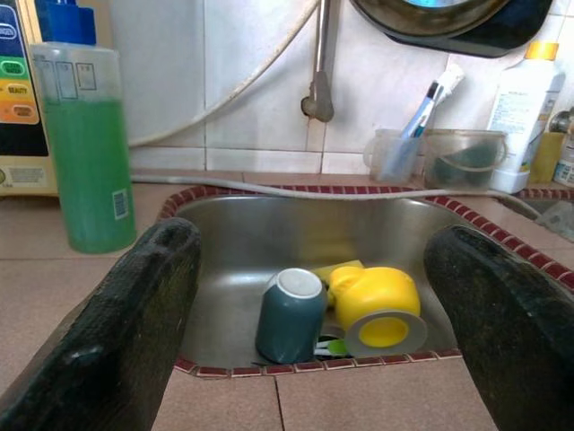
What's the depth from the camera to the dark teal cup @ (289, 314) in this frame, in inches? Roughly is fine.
about 16 inches
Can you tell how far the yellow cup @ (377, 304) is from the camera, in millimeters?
about 413 millimeters
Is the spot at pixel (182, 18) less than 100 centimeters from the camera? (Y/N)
Y
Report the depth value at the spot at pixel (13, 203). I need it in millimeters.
about 391 millimeters
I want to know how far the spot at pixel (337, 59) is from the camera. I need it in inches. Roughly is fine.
about 21 inches
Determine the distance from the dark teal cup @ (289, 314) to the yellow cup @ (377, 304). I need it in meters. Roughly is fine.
about 0.10 meters
